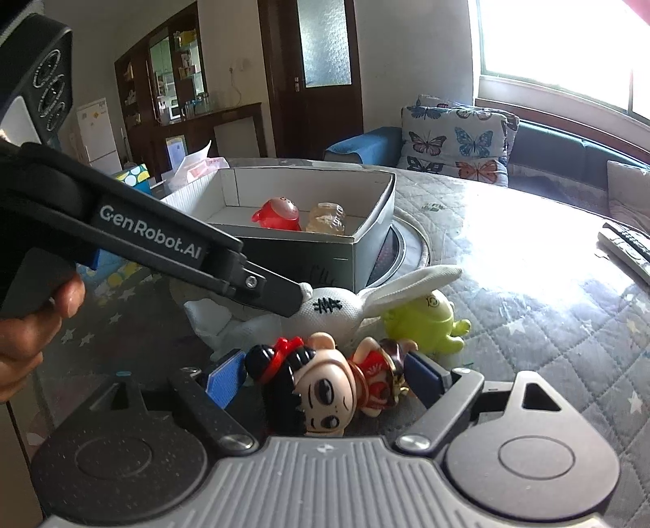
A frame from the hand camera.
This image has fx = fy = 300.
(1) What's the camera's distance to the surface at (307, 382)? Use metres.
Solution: That's 0.132 m.
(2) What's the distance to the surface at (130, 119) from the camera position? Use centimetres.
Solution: The depth is 336.8 cm.
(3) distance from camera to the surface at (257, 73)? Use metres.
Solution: The camera is 2.082 m from the surface at (257, 73).
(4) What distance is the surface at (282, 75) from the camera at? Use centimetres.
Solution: Close to 214.3 cm.
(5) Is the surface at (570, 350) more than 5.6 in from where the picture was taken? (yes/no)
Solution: yes
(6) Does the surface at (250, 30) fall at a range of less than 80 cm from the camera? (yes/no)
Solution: no
